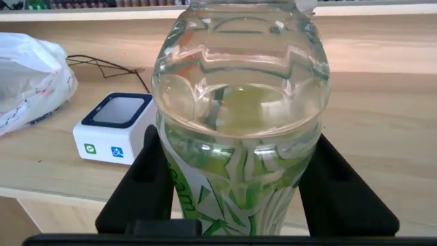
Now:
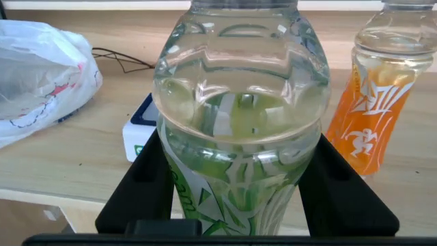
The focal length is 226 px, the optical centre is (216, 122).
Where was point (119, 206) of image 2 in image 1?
on the gripper
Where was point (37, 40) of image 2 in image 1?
[18, 50]
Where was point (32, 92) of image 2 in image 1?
[15, 97]
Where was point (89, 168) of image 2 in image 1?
[47, 164]
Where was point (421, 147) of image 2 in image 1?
[355, 145]
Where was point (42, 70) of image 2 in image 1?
[26, 76]
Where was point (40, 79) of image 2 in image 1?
[24, 85]
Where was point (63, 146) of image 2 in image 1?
[29, 145]
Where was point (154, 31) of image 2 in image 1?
[132, 38]
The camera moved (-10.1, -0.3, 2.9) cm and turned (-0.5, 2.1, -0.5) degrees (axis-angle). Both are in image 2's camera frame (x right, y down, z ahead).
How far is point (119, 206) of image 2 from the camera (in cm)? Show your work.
Match in image 1: it moves with the camera, so can't triangulate
Depth ≈ 7.0 cm
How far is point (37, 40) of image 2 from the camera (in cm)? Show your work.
Match in image 1: (18, 50)
Lens distortion: small
Corrected for the turn = (18, 50) rotated by (0.5, -2.1, 0.5) degrees = (3, 44)
Parallax in x = 3 - 37 = -34 px
Pixels from centre = 3 - 216 = -213 px
Depth = (focal length * move right - pixels from centre * move ahead) / parallax = (226 * (-10.1) - (-213) * 2.9) / (-34) = (-2282.6 - (-617.7)) / (-34) = -1664.9 / (-34) = 49.0 cm
